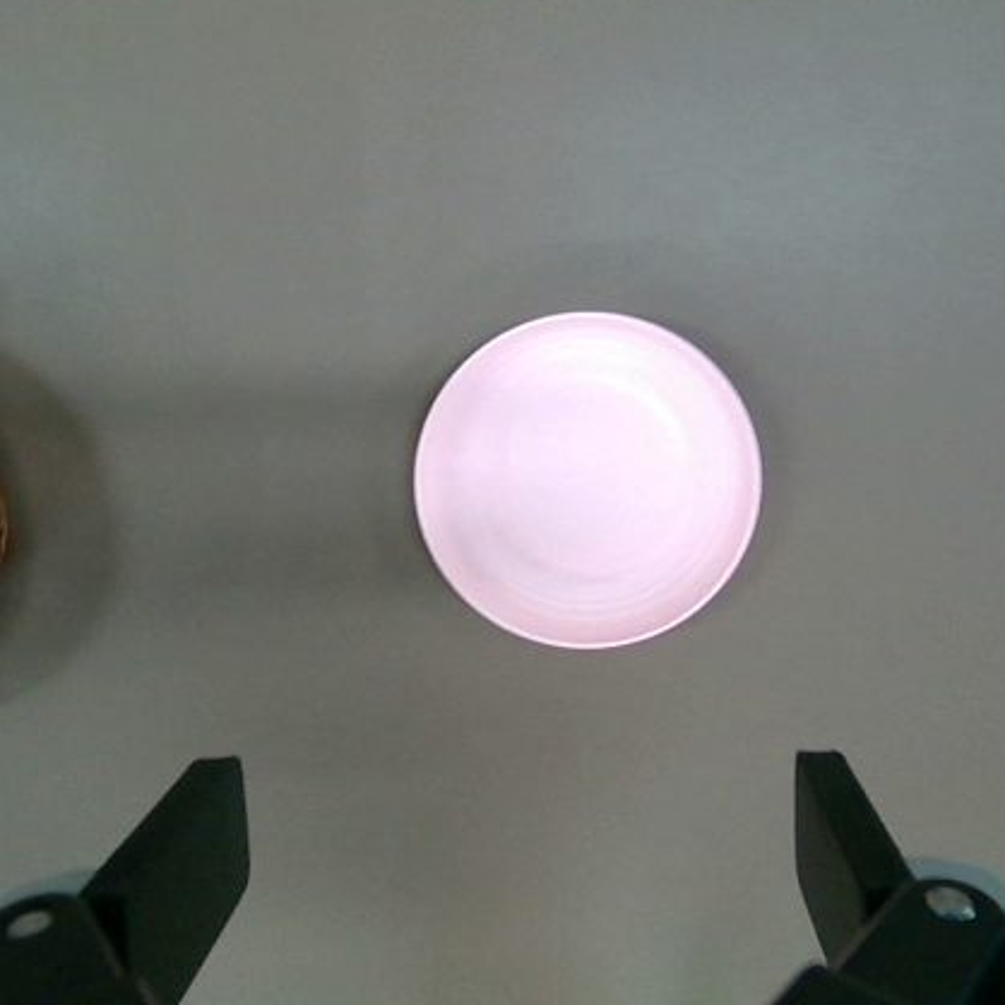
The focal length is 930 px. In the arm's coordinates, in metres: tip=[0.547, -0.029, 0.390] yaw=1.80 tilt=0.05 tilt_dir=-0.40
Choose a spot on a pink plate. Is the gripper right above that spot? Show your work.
Pink plate: at (590, 477)
Spot straight below the gripper: (576, 431)
Offset right in the picture ≈ 0.008 m
Offset up in the picture ≈ -0.028 m
Picture right, in the arm's axes = (cos(yaw), sin(yaw)) = (cos(1.80), sin(1.80)) = (-0.227, 0.974)
Picture up, in the arm's axes = (-sin(yaw), cos(yaw)) = (-0.974, -0.227)
Move = offset right * picture right + offset up * picture up = 0.008 * (-0.227, 0.974) + (-0.028) * (-0.974, -0.227) = (0.025, 0.014) m
Target = tip + move = (0.547, -0.029) + (0.025, 0.014) = (0.572, -0.015) m
Distance to move = sqrt(0.025^2 + 0.014^2) = 0.029 m
Lined up (within 0.02 m)? 0.029 >= 0.02, so no
